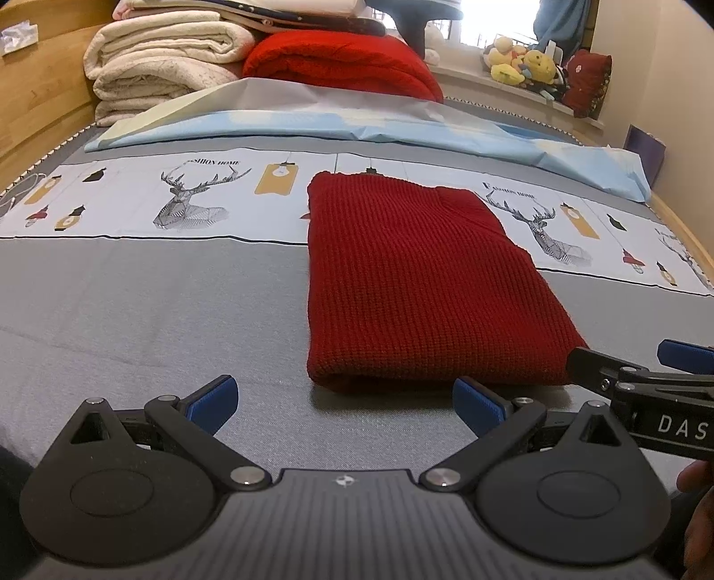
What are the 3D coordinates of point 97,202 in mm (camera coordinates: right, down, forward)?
(-460, -177, 462)

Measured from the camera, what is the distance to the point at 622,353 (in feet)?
1.047

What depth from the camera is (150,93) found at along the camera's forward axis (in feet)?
2.343

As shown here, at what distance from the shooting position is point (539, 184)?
0.648 metres

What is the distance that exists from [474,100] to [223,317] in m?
1.373

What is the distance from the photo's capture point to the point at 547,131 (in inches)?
42.52

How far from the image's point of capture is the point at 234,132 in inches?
26.59

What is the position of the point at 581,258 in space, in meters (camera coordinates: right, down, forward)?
(0.393, -0.069, 0.458)

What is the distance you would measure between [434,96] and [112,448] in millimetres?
985

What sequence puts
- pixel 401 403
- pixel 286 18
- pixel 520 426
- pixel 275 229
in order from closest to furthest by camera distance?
pixel 520 426, pixel 401 403, pixel 275 229, pixel 286 18

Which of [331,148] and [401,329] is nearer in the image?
[401,329]

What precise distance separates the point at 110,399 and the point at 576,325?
52.1 cm

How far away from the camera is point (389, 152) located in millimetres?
656

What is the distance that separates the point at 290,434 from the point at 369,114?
80.1cm

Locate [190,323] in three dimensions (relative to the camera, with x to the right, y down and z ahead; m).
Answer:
(-0.158, 0.024, 0.307)

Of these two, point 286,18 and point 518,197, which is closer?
point 518,197

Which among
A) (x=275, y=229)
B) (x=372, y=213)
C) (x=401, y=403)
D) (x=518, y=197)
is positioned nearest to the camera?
(x=401, y=403)

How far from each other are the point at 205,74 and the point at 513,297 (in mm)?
912

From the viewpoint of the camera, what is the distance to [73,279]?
1.088ft

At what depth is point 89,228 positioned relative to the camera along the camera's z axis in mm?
407

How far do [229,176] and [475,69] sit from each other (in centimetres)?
136.5

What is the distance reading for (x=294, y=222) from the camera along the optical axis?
44.1 centimetres

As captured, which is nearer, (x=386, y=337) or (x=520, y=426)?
(x=520, y=426)
